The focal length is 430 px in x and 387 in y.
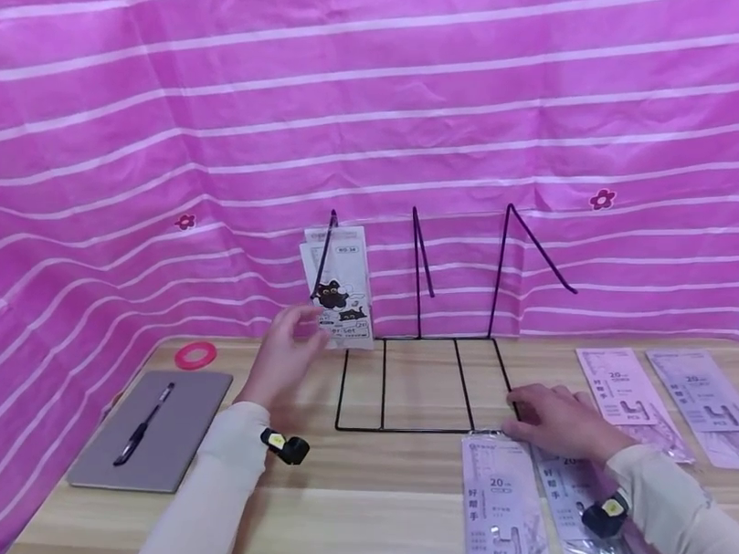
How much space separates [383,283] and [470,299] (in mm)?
144

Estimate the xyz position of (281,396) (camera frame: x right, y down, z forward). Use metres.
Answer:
(-0.107, 0.162, 0.506)

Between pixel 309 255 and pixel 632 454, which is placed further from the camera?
pixel 309 255

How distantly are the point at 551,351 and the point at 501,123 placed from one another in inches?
16.19

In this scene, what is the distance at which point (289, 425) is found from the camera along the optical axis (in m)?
0.596

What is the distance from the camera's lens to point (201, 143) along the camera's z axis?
21.39 inches

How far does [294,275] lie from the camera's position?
646 millimetres

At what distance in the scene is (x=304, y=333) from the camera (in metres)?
0.633

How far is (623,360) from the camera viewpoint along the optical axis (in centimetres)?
67.3

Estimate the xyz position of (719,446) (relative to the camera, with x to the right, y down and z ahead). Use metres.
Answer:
(0.435, 0.235, 0.532)

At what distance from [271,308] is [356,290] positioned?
20.9 centimetres

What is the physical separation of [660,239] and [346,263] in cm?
43.9

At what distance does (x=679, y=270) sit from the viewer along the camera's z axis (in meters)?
0.630

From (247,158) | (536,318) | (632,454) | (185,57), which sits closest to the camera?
(632,454)

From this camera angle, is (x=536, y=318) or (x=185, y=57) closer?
(x=185, y=57)

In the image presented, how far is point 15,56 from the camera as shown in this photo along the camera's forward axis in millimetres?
385

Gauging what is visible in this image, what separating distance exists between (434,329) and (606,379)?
0.270 m

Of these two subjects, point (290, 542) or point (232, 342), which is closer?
point (290, 542)

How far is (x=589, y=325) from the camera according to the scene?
0.706 meters

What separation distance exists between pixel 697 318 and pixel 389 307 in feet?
1.617

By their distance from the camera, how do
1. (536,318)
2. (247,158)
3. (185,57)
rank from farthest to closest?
1. (536,318)
2. (247,158)
3. (185,57)

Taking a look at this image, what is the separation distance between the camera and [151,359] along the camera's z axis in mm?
718

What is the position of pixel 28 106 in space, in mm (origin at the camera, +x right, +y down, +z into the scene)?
(-336, -186, 418)
